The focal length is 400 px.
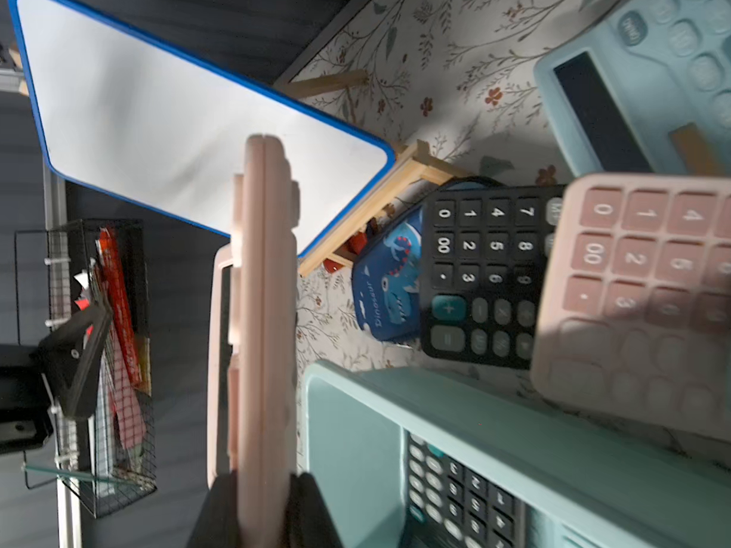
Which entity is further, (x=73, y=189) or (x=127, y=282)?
(x=73, y=189)

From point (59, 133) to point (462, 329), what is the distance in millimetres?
380

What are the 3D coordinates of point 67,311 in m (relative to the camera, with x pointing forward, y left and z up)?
(0.525, 0.450, -0.055)

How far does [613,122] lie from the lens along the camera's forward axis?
276mm

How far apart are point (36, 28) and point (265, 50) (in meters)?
0.420

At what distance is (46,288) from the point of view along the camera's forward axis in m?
0.524

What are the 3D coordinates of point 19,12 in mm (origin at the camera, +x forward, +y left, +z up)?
(222, 232, 167)

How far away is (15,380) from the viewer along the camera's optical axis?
22.8 centimetres

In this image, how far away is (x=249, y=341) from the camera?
0.083 metres

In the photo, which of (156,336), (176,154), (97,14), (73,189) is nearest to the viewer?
(97,14)

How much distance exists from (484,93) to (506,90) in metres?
0.020

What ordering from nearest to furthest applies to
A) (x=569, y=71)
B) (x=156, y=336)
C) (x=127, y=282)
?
(x=569, y=71) → (x=127, y=282) → (x=156, y=336)

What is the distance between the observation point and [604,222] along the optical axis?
0.237 metres

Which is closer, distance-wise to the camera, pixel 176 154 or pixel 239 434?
pixel 239 434

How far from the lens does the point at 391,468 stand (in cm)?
41.6

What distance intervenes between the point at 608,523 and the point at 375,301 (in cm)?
29.7

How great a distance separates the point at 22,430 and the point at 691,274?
0.384 m

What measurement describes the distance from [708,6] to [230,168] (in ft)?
1.013

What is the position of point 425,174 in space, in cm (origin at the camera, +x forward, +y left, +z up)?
(35.6, -4.6, 7.8)

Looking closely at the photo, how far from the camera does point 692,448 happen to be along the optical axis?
29.1 cm

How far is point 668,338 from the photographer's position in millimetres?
240

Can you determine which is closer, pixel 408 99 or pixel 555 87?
pixel 555 87

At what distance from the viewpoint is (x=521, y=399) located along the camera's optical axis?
37.0 cm
